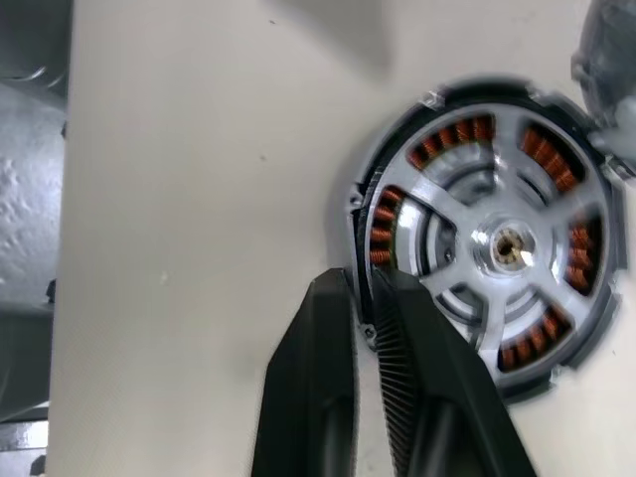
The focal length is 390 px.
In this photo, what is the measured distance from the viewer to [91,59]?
0.114 metres

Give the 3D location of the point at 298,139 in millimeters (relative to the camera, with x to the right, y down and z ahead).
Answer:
(-5, -33, 126)

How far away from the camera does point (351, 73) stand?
0.424 feet

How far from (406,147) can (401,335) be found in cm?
5.5

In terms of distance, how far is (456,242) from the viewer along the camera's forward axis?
0.107 m

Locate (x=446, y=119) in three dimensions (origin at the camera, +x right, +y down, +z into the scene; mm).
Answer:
(35, -32, 104)

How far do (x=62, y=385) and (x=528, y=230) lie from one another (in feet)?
0.472

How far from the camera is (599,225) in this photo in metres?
0.114

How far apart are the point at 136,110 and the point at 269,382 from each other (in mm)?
94

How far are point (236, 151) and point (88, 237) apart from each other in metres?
0.051

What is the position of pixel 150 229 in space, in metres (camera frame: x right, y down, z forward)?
(-0.050, -0.004, 0.119)

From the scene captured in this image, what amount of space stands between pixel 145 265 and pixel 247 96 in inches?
2.43

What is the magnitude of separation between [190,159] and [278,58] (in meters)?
0.043

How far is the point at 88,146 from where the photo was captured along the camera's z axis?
0.376 ft

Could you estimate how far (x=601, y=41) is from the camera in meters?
0.095

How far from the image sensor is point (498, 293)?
0.109 meters

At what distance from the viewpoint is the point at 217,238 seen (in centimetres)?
12.4

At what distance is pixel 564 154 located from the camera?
0.368 ft
